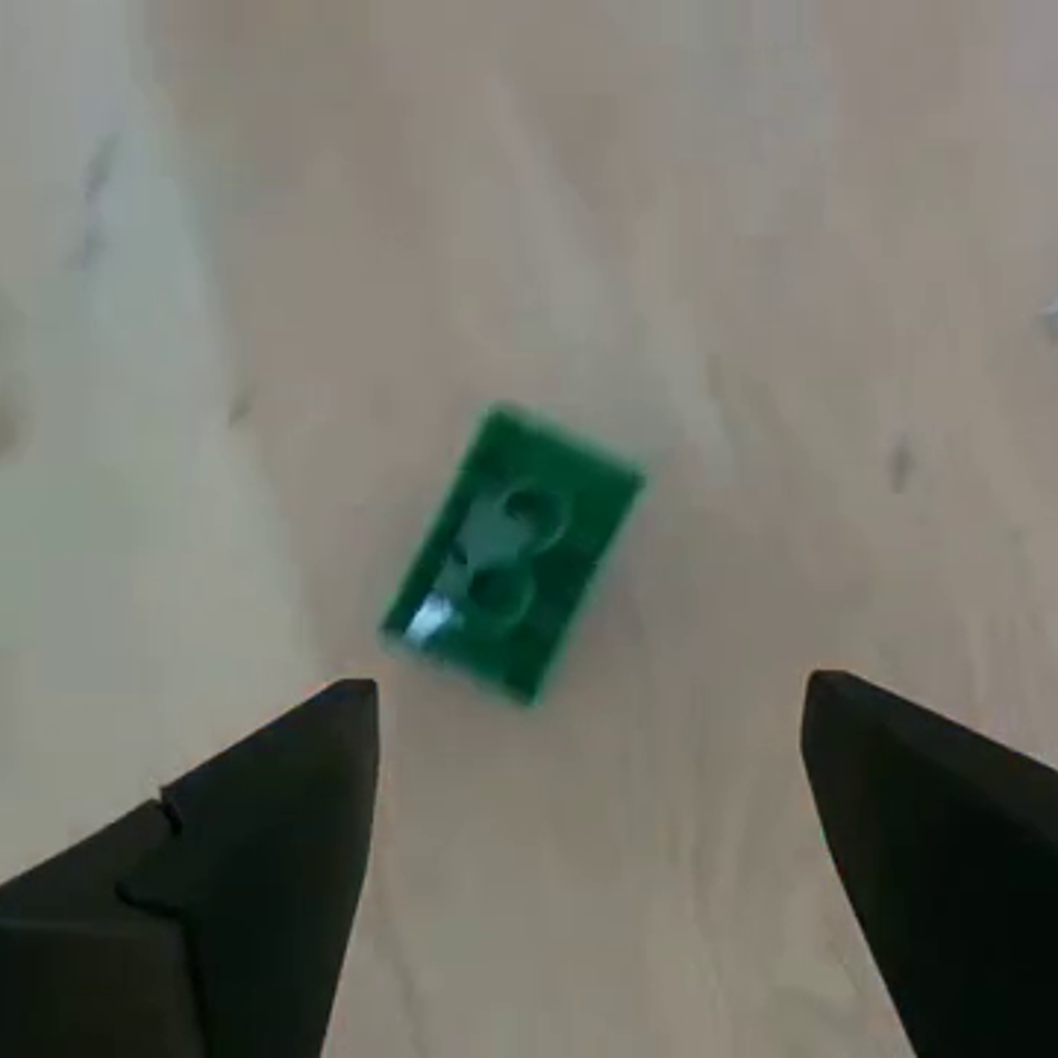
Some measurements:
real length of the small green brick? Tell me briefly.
Taking its longest dimension, the small green brick measures about 45 mm.
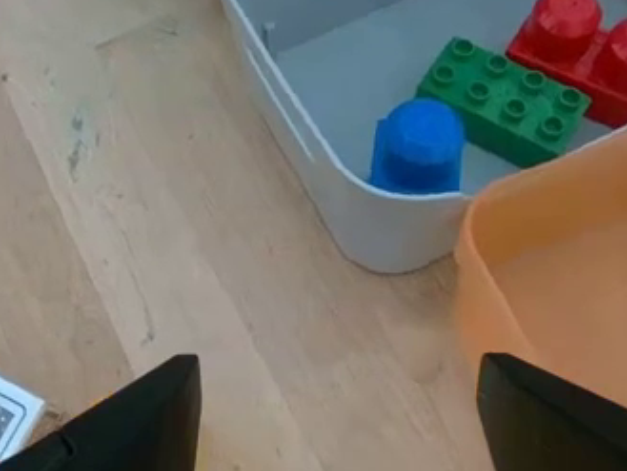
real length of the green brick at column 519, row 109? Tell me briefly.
Taking its longest dimension, the green brick at column 519, row 109 measures about 63 mm.
